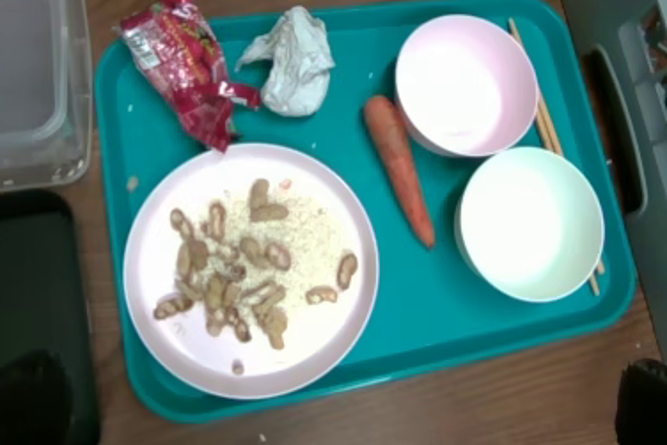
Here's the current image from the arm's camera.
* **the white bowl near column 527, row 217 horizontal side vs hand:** Right
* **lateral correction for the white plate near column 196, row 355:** Left
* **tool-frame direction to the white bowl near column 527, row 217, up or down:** Down
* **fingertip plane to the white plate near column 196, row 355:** 0.249 meters
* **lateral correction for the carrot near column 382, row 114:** Right
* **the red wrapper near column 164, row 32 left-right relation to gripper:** Left
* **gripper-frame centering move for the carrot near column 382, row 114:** 0.028 meters to the right; 0.086 meters down
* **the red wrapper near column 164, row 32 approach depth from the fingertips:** 0.371 meters
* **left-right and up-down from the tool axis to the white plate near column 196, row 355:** 0.110 meters to the left; 0.230 meters down
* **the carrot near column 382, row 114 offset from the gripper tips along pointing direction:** 0.365 meters
